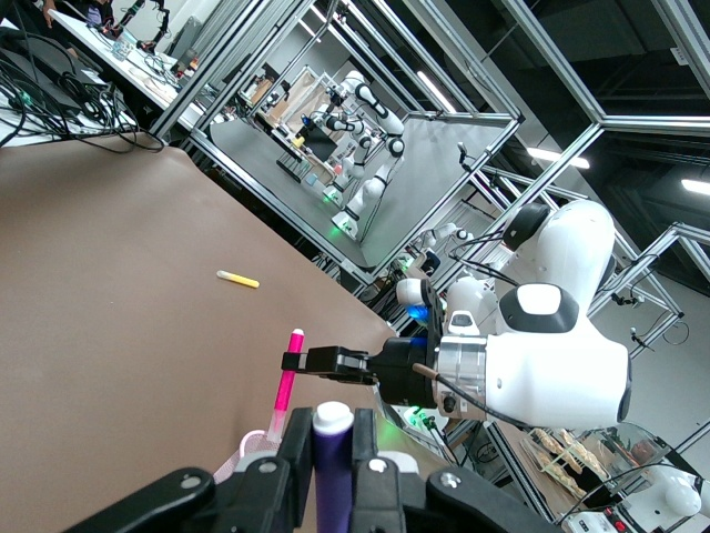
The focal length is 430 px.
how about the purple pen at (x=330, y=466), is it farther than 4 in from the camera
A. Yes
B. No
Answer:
A
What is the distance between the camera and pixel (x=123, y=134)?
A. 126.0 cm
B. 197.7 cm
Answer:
A
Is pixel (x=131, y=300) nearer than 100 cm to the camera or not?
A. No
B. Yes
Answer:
B
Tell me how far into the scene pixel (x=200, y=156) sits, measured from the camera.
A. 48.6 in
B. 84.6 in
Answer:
B
